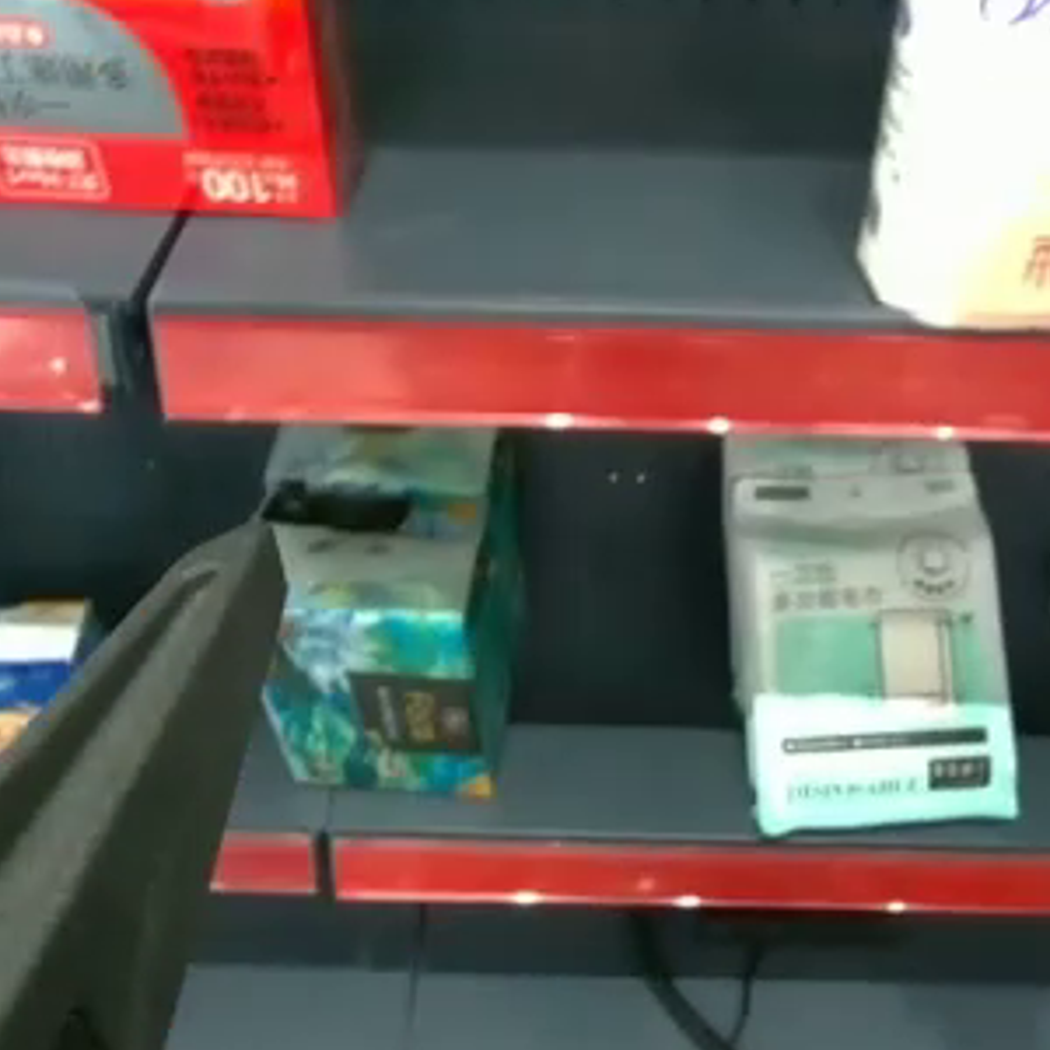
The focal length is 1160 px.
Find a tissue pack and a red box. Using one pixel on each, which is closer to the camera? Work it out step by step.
Tissue pack: pixel (866, 607), depth ~ 72.8 cm
Red box: pixel (71, 85), depth ~ 43.3 cm
Depths: 43.3 < 72.8
Closer to the camera: red box
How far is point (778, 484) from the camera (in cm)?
73.6
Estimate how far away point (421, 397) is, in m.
0.44
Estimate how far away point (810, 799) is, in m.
0.71
